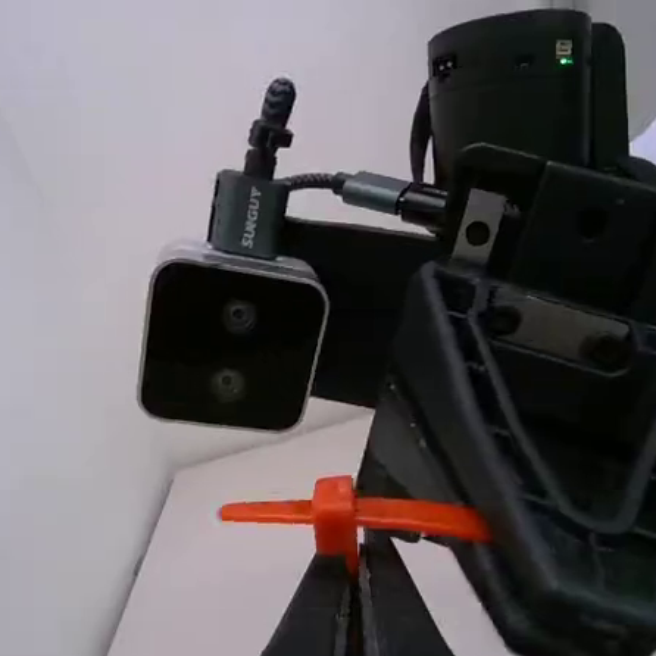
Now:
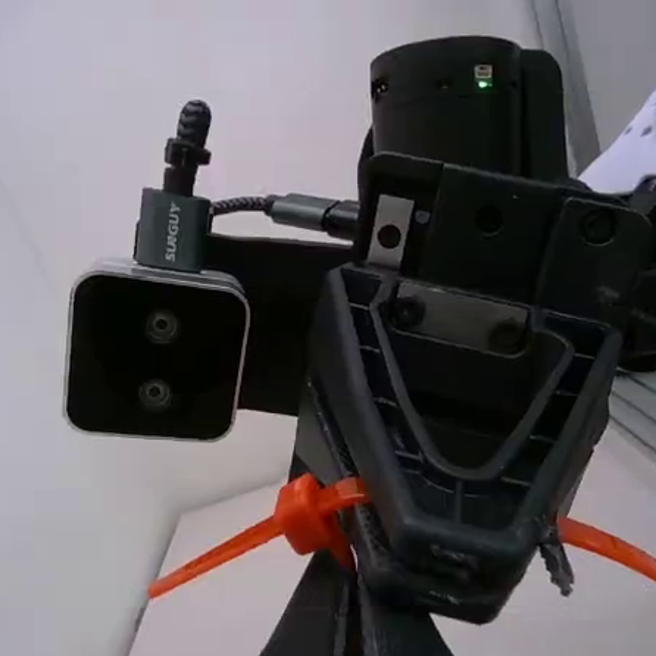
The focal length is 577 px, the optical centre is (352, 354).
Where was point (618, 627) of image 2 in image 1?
hidden
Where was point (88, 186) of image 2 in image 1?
[95, 143]
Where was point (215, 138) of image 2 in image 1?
[223, 101]
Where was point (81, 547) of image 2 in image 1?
[84, 498]
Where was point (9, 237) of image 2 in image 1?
[14, 191]
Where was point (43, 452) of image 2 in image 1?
[48, 405]
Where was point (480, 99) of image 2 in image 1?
moved
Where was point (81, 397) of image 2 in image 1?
moved
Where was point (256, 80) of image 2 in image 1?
[267, 43]
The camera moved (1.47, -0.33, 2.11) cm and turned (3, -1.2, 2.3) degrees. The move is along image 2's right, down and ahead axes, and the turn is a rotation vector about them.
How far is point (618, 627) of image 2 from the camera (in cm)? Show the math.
Match in image 1: hidden, so can't triangulate
Depth by eye ≈ 48.5 cm
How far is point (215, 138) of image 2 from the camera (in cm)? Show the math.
Match in image 1: (223, 101)
Lens distortion: small
Without the rotation = (223, 101) rotated by (-3, 1.2, -2.3) degrees = (229, 142)
Shift in x = 229 - 215 = 14 px
Pixels from centre = 229 - 352 = -123 px
Depth = (focal length * move right - pixels from centre * move ahead) / shift = (577 * 1.47 - (-123) * 2.11) / 14 = (848.19 - (-259.53)) / 14 = 1107.72 / 14 = 79.1 cm
